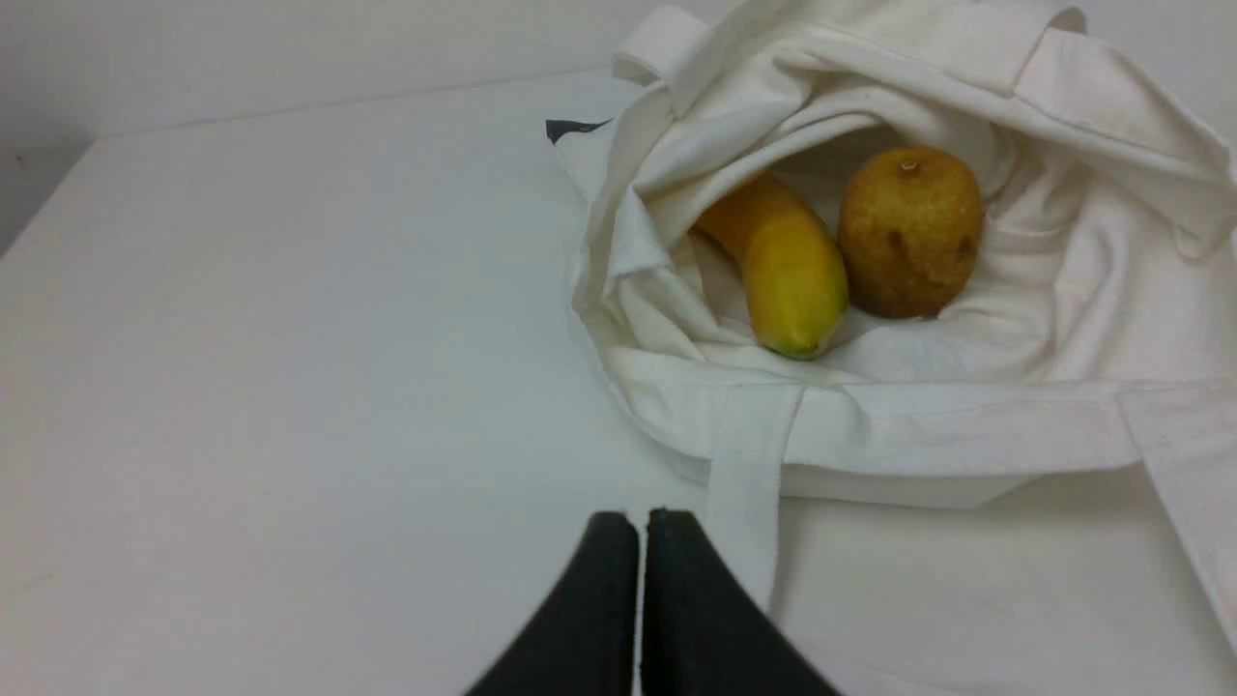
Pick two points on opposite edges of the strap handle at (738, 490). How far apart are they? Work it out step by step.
Actual size ≈ 2.3 cm
Edges: (706, 486), (779, 497)
Apparent size = √((779 - 706)² + (497 - 486)²) = 74 px
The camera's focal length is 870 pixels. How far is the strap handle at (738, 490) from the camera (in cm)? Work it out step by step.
Distance = focal length · actual size / apparent size = 870 · 2.3 / 74 = 27.0 cm
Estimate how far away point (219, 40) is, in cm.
59.4
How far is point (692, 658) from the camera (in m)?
0.080
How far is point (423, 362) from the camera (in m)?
0.400
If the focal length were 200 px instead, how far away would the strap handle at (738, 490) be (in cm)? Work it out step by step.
Distance = focal length · actual size / apparent size = 200 · 2.3 / 74 = 6.2 cm
